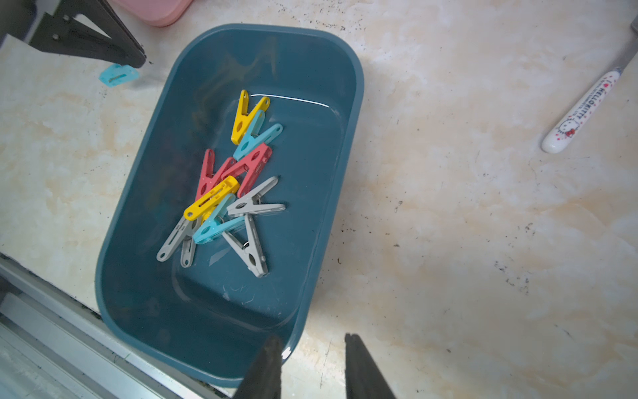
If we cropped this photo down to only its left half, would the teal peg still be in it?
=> Yes
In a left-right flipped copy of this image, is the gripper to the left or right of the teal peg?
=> Left
